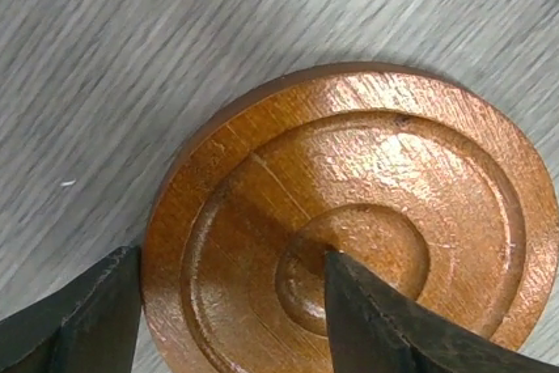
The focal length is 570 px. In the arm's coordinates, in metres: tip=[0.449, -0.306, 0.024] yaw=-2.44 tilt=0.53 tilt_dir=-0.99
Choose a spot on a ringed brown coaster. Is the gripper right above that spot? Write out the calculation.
Ringed brown coaster: at (358, 161)
Spot straight below the gripper: (231, 259)
Gap right in the picture ~ 0.030 m
Gap up in the picture ~ 0.028 m
Picture right, in the arm's axes = (cos(yaw), sin(yaw)) = (cos(-2.44), sin(-2.44)) = (-0.764, -0.645)
Picture up, in the arm's axes = (-sin(yaw), cos(yaw)) = (0.645, -0.764)
Move = gap right * picture right + gap up * picture up = 0.030 * (-0.764, -0.645) + 0.028 * (0.645, -0.764) = (-0.005, -0.041) m
Goal = tip + move = (0.449, -0.306) + (-0.005, -0.041) = (0.444, -0.347) m
Length of the move = sqrt((-0.005)**2 + (-0.041)**2) = 0.041 m
Lined up (within 0.02 m)? 0.041 >= 0.02, so no
